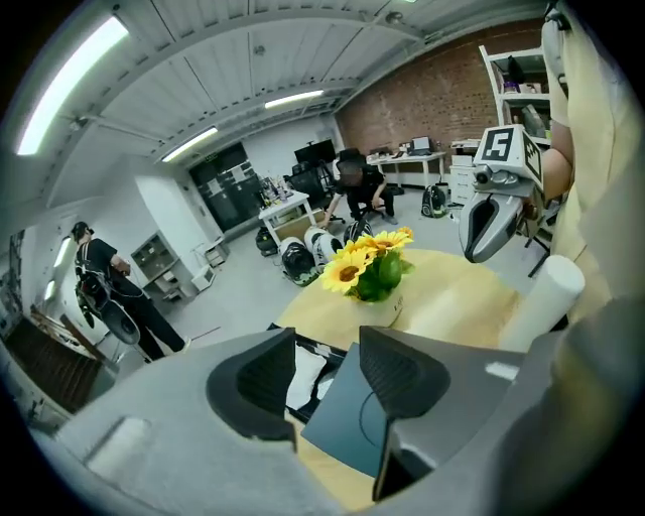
Find the sunflowers and give the pixel.
(368,257)

Please tell me whether the box at pixel (314,342) or the spot at (284,288) is farther from the camera.
the spot at (284,288)

